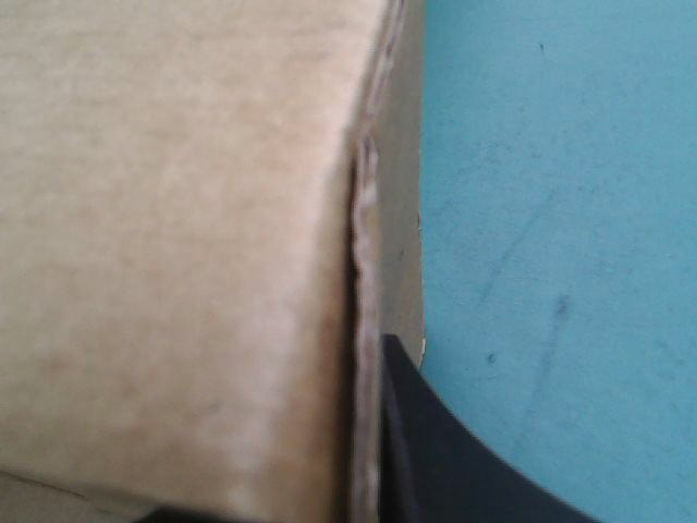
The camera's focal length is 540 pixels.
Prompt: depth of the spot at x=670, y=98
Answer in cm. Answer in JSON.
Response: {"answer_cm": 26.2}

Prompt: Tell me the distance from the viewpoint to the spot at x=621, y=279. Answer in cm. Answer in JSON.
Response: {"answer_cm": 23.4}

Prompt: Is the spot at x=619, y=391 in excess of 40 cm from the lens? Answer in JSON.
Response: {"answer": false}

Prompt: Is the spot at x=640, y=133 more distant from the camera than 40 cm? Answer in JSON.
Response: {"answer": false}

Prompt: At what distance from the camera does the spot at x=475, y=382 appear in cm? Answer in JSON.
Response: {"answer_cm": 22.8}

